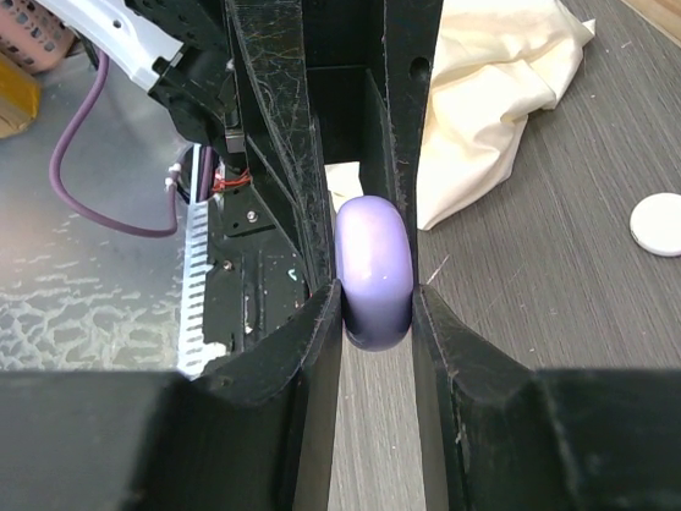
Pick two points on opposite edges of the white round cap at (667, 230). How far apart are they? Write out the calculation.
Physical size ≈ 4.8 cm
Opposite edges: (667, 193), (667, 256)
Size in pixels = 256 − 193 = 63 px
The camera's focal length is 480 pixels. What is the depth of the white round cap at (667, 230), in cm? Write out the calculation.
Distance from the camera = focal length × physical size / size in pixels = 480 × 4.8 / 63 = 36.6 cm
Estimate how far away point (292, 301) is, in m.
0.427
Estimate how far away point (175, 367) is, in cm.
42.9
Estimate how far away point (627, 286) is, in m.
0.355
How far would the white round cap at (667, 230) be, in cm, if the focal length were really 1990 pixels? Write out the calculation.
Distance from the camera = focal length × physical size / size in pixels = 1990 × 4.8 / 63 = 151.6 cm
